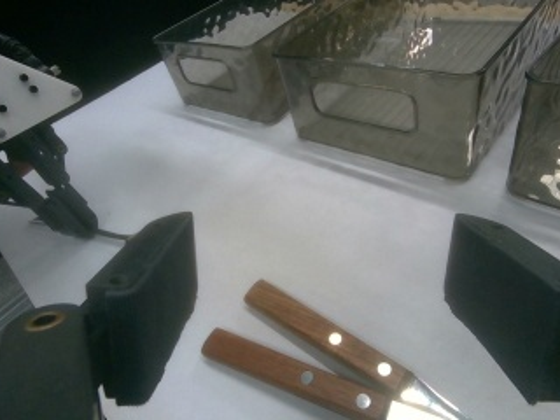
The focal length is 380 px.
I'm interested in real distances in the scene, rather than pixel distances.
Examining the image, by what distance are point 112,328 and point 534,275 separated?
76mm

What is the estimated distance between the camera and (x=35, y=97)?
22.4 cm

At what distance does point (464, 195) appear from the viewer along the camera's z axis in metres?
0.241

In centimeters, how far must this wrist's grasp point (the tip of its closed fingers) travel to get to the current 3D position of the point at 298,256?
13.0

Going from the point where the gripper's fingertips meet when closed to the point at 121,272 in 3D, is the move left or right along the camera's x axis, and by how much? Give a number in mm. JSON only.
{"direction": "left", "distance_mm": 39}

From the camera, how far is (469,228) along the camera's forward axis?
8.9 cm

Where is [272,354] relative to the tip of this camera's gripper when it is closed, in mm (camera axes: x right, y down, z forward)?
(-15, 64, 73)

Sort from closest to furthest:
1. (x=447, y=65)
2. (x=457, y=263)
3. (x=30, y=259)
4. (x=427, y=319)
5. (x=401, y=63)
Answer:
(x=457, y=263) → (x=427, y=319) → (x=30, y=259) → (x=447, y=65) → (x=401, y=63)

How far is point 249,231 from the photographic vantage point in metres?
0.267

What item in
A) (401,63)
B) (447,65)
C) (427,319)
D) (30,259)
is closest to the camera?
(427,319)

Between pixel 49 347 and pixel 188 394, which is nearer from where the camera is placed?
pixel 49 347

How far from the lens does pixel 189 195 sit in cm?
31.7

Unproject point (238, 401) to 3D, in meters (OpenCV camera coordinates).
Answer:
(-0.020, 0.093, 0.184)

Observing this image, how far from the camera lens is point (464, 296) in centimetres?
9.2

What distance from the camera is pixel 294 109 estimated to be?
31.1cm

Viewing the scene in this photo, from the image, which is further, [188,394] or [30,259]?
[30,259]

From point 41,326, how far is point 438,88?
0.214m

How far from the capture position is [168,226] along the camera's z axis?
8.8 centimetres

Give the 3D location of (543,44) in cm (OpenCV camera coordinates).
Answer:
(19.1, -12.0, 27.0)

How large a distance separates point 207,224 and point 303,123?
11.6 cm

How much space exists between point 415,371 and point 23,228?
1.122 ft

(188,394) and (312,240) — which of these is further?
(312,240)

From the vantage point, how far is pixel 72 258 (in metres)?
0.295

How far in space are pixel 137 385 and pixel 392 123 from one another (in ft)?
0.958

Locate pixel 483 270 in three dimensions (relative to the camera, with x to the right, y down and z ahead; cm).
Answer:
(4.6, 1.4, 8.5)

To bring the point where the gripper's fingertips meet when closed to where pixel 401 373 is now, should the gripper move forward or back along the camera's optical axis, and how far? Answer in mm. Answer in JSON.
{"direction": "forward", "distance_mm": 49}

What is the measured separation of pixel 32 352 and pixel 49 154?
0.276 m
